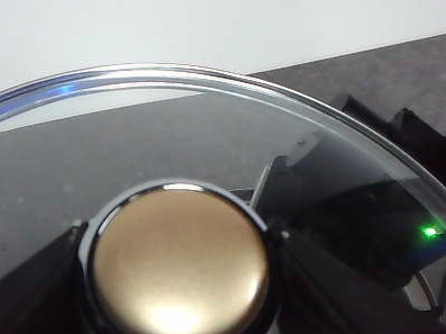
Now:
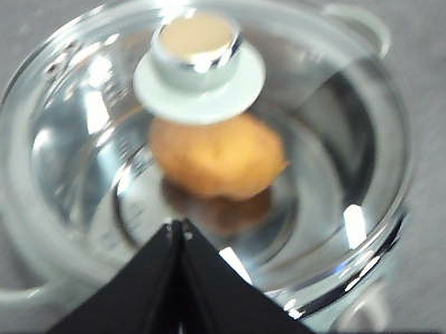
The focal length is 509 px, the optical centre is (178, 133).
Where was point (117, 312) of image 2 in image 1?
on the gripper
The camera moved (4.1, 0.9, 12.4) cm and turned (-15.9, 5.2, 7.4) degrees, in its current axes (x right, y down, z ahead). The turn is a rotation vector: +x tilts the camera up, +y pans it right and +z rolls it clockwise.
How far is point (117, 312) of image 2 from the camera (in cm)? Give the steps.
Match in image 1: it moves with the camera, so can't triangulate
Depth: about 8.5 cm
